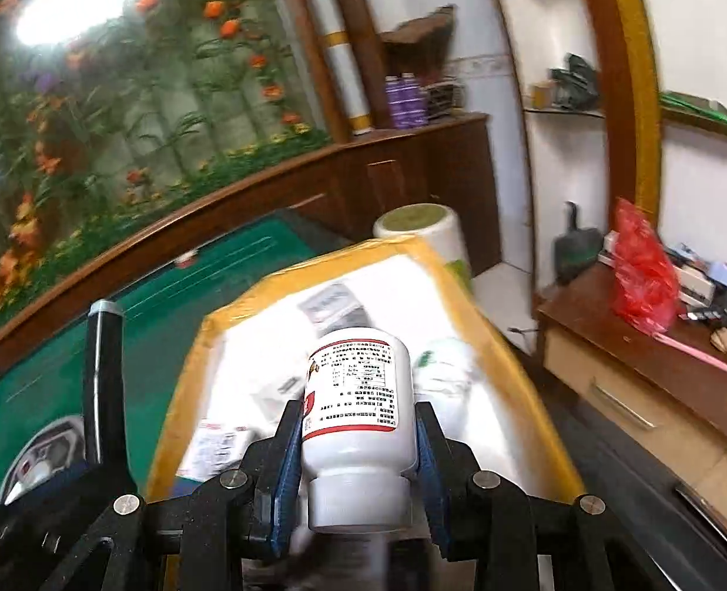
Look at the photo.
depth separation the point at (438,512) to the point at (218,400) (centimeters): 15.1
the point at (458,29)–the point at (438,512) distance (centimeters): 164.1
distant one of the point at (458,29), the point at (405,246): point at (458,29)
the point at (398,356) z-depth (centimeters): 11.3
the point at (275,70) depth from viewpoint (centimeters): 114.7
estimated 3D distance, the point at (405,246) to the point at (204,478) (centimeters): 20.5
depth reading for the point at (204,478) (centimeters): 15.0
